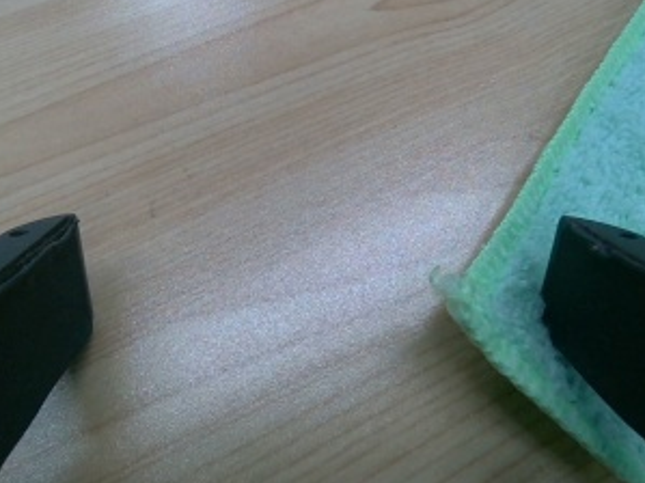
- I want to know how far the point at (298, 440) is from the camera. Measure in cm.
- About 8.8 cm.
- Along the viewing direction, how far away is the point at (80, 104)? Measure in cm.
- About 11.3 cm.
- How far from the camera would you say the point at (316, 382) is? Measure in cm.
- About 9.2 cm.
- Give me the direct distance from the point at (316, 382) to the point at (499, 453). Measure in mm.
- About 37 mm.
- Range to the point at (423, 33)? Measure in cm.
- About 13.2 cm.
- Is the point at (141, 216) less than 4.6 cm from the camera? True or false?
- False.
